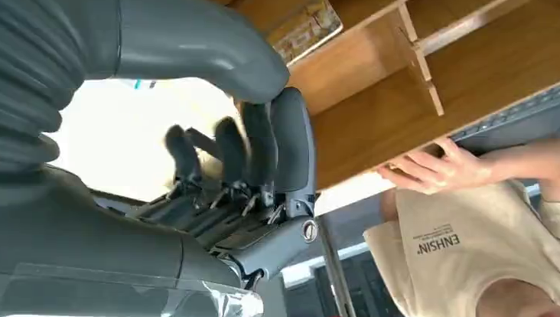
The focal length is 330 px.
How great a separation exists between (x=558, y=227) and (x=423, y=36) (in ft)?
2.095

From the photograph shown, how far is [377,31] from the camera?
0.216 metres

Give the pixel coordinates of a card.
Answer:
(306, 27)

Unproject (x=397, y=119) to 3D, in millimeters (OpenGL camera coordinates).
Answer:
(79, 26, -221)

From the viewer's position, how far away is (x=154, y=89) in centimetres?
31.1

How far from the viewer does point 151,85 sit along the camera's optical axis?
26.6 centimetres

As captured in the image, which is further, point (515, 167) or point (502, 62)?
point (515, 167)

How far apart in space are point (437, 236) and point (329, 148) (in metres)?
0.608

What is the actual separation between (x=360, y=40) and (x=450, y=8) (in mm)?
57

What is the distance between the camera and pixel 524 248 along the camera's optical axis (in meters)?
0.632

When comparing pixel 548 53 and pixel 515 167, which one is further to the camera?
pixel 515 167

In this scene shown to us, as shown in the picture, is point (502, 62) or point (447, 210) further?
point (447, 210)

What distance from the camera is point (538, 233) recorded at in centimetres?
62.8

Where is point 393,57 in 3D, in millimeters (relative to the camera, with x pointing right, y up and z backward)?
(79, 70, -229)

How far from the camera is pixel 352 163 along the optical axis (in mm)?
223

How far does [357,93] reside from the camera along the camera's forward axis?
0.808 ft

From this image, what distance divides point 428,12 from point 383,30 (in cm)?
3.5

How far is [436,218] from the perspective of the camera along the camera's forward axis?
74.3cm
